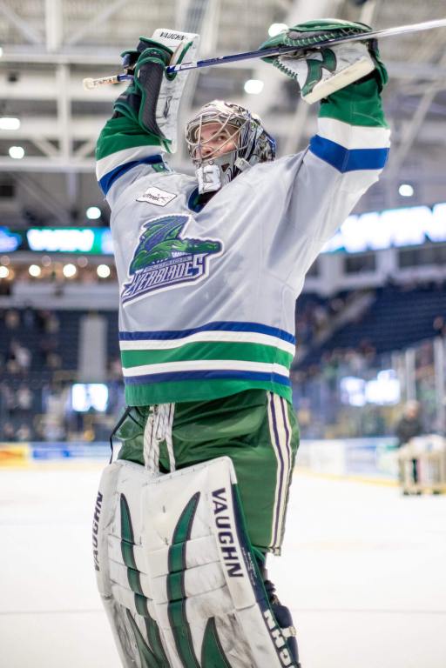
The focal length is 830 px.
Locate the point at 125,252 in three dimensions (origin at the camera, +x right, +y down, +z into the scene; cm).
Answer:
(-19, -16, 159)

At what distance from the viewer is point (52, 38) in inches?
408

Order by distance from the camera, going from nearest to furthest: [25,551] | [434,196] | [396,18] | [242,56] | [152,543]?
[152,543] → [242,56] → [25,551] → [396,18] → [434,196]

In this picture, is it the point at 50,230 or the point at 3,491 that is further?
the point at 50,230

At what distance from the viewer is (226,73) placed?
1241cm

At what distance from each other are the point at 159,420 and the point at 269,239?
368mm

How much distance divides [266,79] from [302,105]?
6.29ft

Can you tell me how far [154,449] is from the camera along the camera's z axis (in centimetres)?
142

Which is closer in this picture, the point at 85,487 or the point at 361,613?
the point at 361,613

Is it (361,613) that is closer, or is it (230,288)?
(230,288)

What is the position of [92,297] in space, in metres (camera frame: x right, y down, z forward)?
(-3.23, -0.92, 20.48)

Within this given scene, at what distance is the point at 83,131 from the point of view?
13523mm

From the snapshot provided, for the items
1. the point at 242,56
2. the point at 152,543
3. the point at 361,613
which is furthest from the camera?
the point at 361,613

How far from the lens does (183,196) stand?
62.5 inches

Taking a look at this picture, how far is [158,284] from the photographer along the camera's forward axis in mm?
1451

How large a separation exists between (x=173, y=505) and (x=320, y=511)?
506cm

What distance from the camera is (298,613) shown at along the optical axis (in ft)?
8.46

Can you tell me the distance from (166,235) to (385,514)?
16.1 feet

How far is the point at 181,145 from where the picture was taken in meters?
14.7

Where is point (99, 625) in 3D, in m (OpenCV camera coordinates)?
(-0.36, 0.86, 2.44)

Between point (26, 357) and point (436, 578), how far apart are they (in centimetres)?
1641

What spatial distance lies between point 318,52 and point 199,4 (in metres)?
8.41

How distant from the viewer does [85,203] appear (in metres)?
20.0
